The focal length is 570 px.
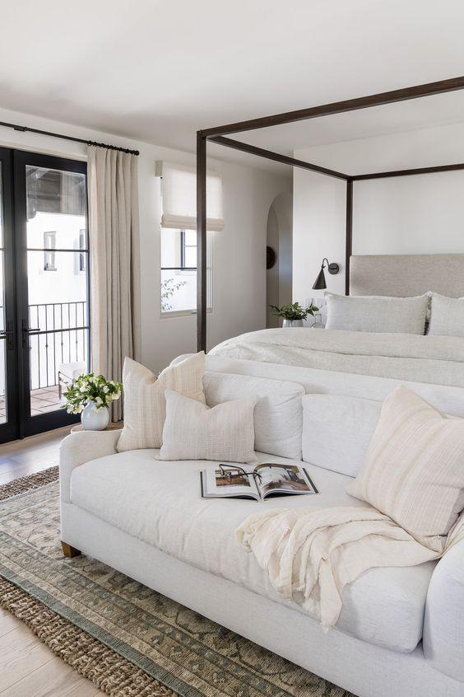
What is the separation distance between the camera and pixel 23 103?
3.93 meters

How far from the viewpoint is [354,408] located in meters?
2.38

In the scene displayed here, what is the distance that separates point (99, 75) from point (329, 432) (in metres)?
2.48

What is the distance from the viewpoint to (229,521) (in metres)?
1.93

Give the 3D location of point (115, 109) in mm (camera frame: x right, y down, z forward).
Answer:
(-832, -1702, 4070)

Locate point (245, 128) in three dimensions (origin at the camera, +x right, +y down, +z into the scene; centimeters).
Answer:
(8, -128, 332)

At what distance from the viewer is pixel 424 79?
3.47 metres

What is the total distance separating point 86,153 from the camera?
466 centimetres

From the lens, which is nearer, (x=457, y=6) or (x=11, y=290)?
(x=457, y=6)

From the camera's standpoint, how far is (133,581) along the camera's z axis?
2400 mm

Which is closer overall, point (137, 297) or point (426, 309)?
point (426, 309)

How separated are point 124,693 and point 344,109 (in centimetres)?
271

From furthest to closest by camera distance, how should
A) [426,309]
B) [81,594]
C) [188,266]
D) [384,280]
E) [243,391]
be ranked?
1. [188,266]
2. [384,280]
3. [426,309]
4. [243,391]
5. [81,594]

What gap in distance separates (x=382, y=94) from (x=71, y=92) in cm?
205

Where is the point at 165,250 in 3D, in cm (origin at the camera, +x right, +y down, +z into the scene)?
(-65, -96, 562)

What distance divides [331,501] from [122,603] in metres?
0.93

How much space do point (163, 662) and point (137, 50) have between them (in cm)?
284

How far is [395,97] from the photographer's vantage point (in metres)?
2.72

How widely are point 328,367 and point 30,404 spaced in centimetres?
257

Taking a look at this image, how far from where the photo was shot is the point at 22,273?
4348 mm

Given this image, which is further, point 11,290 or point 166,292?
point 166,292

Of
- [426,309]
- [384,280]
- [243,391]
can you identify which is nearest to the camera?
[243,391]

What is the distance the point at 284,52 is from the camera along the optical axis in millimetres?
3006
